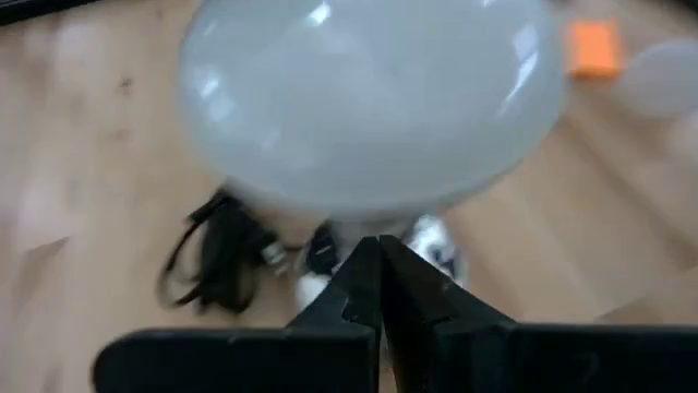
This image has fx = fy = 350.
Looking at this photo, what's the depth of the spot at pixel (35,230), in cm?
26.9 cm

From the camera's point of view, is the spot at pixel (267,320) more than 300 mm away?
No

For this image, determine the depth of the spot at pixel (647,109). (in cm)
26.6 cm

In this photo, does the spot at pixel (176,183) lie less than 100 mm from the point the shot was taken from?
No

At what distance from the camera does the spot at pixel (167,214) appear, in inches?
10.5 in

